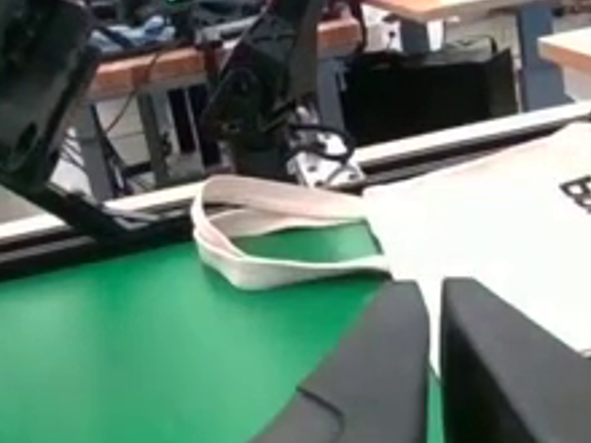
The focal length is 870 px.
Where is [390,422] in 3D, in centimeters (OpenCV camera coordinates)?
(0.8, 1.6, 6.9)

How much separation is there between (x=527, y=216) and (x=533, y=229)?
23mm

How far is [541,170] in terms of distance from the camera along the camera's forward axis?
2.318ft

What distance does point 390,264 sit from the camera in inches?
23.42

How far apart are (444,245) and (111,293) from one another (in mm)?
252

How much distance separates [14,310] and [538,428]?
0.650 meters

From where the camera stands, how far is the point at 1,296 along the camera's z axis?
0.706m

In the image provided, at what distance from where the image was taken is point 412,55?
8.450ft

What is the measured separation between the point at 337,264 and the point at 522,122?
37.1cm

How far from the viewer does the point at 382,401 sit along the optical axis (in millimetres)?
73

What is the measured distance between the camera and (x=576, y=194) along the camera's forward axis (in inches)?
25.49

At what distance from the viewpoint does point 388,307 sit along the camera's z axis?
0.095 meters

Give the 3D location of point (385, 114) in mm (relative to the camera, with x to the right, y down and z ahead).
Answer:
(269, -319, 2559)

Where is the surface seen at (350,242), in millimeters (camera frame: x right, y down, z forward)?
(43, 16, 660)

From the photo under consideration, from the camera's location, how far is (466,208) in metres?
0.662

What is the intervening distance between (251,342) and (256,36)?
11.28 inches

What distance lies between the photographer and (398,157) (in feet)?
2.653

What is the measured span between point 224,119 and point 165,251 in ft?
0.403
